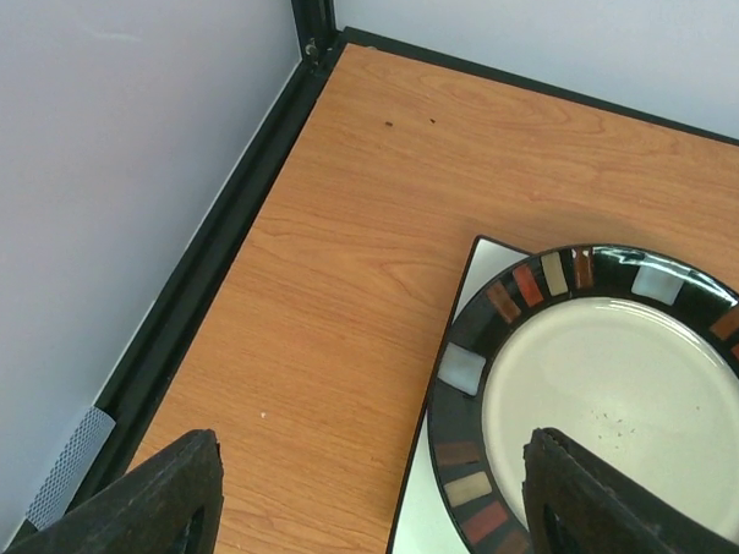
Pixel (477, 338) has a depth from the camera of 28.9 cm.
Along the camera's viewing axis, pixel (679, 339) is 29.5 cm out.
The camera is separated from pixel (680, 505) by 26.3 cm.
The estimated depth of pixel (620, 157) from the camera is 38.8 cm.
The camera is separated from pixel (606, 415) by 28.3 cm.
